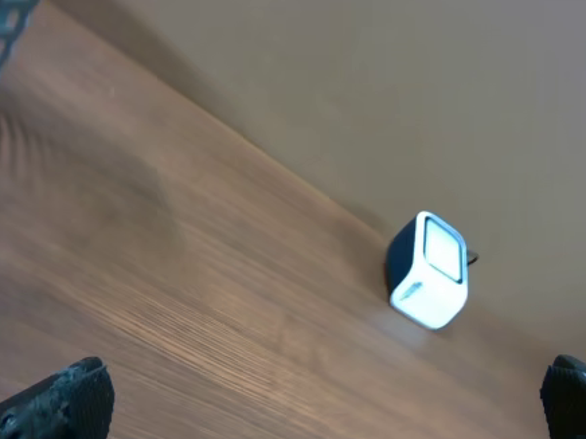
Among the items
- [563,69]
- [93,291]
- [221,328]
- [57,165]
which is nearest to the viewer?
[93,291]

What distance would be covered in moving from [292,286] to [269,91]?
28.4 centimetres

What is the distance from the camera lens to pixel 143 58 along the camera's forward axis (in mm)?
581

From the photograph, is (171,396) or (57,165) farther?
(57,165)

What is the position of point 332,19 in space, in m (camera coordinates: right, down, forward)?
(0.049, -0.243, 0.529)

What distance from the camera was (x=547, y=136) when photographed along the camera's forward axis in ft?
1.846

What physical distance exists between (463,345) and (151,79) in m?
0.531

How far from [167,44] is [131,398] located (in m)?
0.456

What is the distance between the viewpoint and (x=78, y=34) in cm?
54.1

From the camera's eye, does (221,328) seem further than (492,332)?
No

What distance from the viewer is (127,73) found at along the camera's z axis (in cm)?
54.2

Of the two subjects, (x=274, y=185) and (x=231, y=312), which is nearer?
(x=231, y=312)

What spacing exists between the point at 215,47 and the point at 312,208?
23.8 centimetres

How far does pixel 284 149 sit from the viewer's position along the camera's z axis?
0.621m

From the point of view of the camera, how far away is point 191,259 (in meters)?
0.368

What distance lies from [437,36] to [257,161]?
10.80 inches

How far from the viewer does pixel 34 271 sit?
0.908 feet

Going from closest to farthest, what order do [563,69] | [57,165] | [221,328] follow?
1. [221,328]
2. [57,165]
3. [563,69]

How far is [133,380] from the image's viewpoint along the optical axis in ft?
0.858

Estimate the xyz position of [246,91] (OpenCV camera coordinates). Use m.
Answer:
(-0.060, -0.169, 0.587)

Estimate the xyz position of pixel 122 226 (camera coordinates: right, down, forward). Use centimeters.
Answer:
(-13.1, 0.5, 35.0)

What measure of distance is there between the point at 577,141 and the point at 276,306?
18.61 inches

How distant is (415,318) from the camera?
523mm
